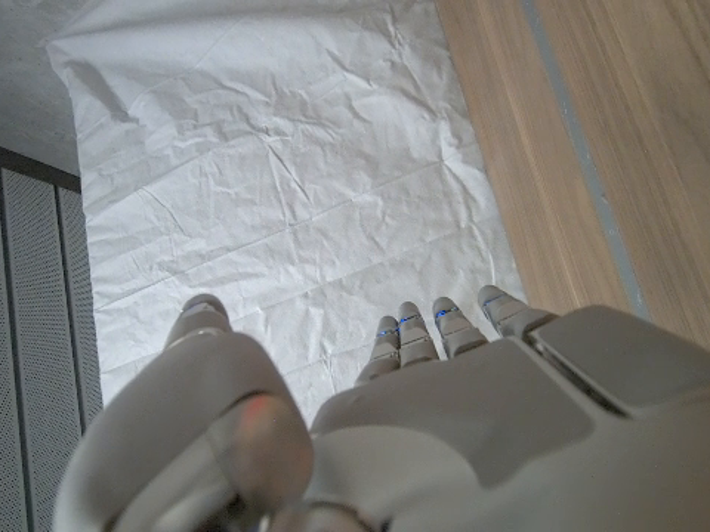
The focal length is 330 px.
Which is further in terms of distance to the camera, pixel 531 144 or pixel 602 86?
pixel 531 144

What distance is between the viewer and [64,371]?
4.150 ft

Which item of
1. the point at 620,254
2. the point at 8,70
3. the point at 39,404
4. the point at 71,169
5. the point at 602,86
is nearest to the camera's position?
the point at 602,86

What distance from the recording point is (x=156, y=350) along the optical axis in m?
0.646

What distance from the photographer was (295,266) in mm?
604

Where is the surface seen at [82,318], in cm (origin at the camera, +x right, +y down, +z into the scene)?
(-118.5, 21.1, 139.2)

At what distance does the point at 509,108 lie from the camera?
0.404m

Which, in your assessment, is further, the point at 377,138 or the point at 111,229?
the point at 111,229

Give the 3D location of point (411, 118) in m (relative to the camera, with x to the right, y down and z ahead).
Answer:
(0.099, -0.236, 0.590)

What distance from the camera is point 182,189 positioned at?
68.4 centimetres

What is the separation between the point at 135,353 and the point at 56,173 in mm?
1328

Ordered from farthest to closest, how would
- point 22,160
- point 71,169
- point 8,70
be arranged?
point 71,169 → point 22,160 → point 8,70

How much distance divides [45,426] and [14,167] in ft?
3.093

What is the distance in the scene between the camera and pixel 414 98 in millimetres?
590

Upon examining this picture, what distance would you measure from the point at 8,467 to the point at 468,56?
1661 mm

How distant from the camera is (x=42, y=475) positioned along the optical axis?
1.106 m

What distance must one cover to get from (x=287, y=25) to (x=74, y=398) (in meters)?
1.490

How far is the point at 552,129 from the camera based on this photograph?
0.316 m

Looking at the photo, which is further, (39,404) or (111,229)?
(39,404)

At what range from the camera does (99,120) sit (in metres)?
0.765

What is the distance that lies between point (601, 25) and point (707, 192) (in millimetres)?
121

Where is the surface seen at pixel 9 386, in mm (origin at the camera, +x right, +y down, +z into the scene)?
(-1187, 382, 1088)

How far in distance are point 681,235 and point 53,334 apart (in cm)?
177.3
